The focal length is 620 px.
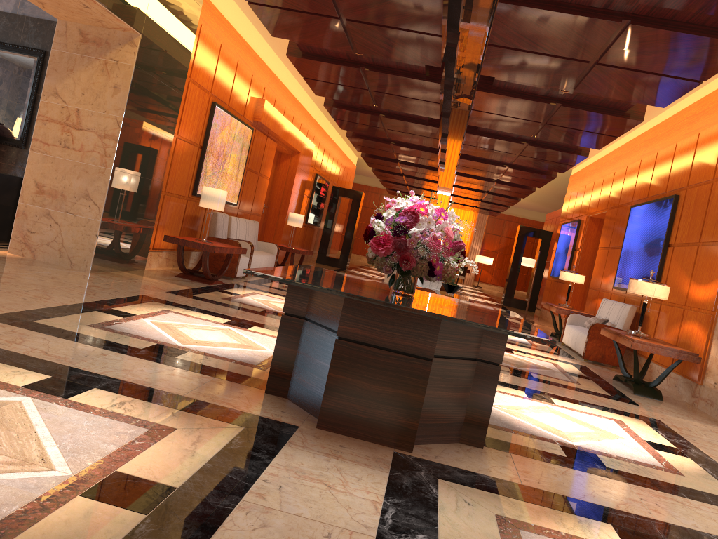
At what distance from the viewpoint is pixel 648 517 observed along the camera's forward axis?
9.94 ft

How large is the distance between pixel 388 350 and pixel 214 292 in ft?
15.8

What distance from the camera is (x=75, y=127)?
278 inches

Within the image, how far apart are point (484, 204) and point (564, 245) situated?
7741mm

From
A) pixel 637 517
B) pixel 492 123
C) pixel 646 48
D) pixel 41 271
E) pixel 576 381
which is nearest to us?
pixel 637 517

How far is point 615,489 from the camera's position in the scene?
11.0ft

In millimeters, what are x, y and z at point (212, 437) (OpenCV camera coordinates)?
(-663, 875, 2819)

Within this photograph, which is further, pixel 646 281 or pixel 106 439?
pixel 646 281

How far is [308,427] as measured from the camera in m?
3.27

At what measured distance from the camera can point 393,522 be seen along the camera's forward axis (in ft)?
7.74

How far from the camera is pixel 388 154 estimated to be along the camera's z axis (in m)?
15.8

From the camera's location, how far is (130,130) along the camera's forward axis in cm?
719

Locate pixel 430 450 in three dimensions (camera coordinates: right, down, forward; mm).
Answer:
(380, 1100, 3316)

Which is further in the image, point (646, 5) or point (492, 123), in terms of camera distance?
point (492, 123)

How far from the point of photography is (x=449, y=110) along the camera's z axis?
529 inches

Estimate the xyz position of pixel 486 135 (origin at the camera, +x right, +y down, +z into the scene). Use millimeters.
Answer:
(2279, -1936, 11064)

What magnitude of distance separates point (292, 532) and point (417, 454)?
4.01ft

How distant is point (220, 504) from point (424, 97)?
779 centimetres

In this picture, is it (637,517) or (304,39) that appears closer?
(637,517)

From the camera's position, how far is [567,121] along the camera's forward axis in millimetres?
8801

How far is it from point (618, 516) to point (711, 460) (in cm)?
207

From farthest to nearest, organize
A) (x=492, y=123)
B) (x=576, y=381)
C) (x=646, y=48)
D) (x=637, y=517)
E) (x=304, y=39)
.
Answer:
1. (x=492, y=123)
2. (x=304, y=39)
3. (x=576, y=381)
4. (x=646, y=48)
5. (x=637, y=517)

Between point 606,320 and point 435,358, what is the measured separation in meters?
7.14
